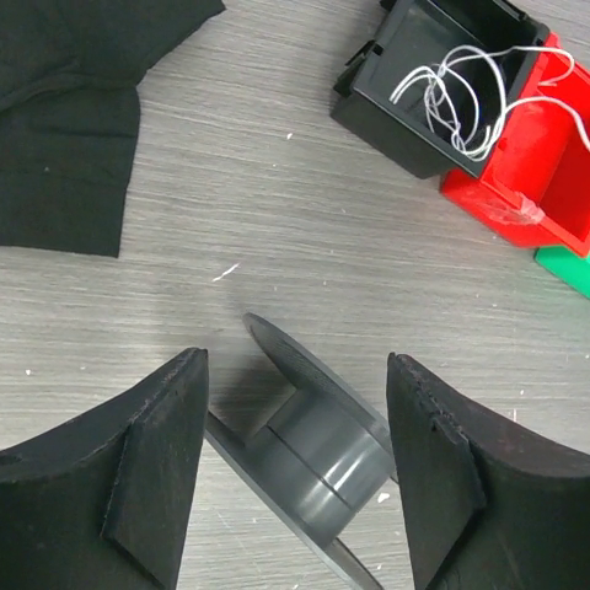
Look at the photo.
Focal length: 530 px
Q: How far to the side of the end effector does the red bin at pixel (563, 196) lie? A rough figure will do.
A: right: 10 inches
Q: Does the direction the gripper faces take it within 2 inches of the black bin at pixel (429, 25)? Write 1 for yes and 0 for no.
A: 0
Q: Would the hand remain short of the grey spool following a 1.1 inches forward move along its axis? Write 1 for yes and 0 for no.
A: 1
